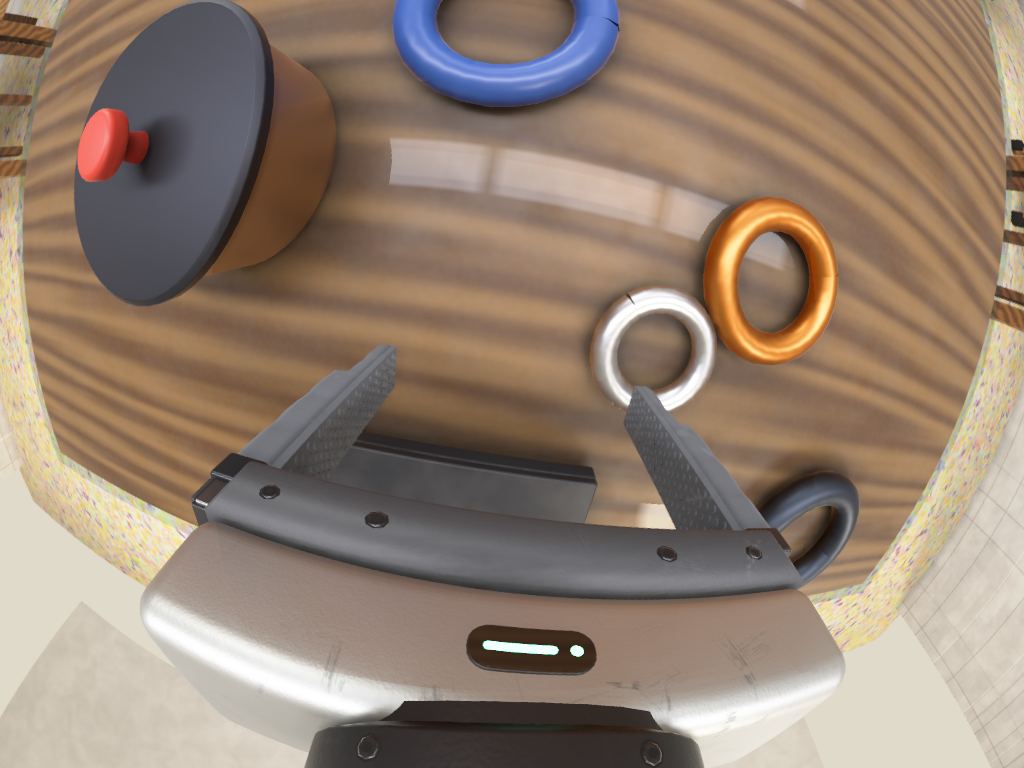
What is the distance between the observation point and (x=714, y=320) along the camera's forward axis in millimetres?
229

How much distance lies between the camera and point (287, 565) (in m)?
0.052

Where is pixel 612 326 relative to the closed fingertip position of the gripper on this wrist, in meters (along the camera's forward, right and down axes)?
(0.021, 0.060, -0.036)

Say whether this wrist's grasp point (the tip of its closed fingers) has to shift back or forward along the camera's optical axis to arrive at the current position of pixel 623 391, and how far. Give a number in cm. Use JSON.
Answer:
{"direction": "forward", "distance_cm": 3.7}

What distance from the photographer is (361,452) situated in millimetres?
251

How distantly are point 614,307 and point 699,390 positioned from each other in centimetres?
8.4

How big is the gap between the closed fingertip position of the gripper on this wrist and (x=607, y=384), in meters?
0.069

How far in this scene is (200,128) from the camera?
0.111 metres

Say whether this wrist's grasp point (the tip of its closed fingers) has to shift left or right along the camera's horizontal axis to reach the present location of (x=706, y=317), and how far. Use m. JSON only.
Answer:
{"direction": "right", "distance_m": 0.123}

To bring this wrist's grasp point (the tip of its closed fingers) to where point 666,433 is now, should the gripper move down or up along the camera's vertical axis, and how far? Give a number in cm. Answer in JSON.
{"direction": "down", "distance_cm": 2.0}

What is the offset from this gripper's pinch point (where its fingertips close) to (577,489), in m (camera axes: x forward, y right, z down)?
(0.051, 0.044, 0.071)

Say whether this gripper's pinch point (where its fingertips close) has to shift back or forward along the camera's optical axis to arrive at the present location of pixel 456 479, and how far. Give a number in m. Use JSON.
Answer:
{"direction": "forward", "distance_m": 0.049}

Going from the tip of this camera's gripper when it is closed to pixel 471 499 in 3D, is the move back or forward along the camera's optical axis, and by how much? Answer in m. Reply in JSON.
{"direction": "forward", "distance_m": 0.055}

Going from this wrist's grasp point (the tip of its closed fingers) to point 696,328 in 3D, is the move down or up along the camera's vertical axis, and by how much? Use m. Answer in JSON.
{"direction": "up", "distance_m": 0.037}

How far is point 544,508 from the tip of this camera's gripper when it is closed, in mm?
105

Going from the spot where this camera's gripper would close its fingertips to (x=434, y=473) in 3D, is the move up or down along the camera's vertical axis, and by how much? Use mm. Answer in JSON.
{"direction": "down", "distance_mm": 59}

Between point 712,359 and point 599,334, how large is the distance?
0.264 ft

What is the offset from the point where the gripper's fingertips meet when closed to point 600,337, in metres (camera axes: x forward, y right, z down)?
(0.026, 0.053, -0.030)

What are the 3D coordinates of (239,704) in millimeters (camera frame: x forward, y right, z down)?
(38, -46, 54)

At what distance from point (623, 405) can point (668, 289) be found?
0.080 metres
